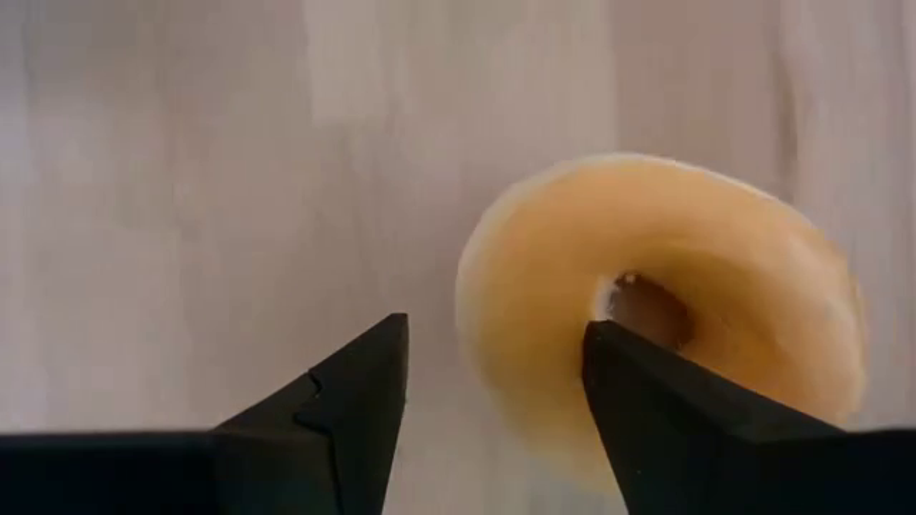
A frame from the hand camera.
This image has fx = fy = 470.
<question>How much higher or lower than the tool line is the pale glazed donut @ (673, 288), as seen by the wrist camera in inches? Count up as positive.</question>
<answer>+0.4</answer>
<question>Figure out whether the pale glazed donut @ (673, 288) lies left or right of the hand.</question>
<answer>right</answer>
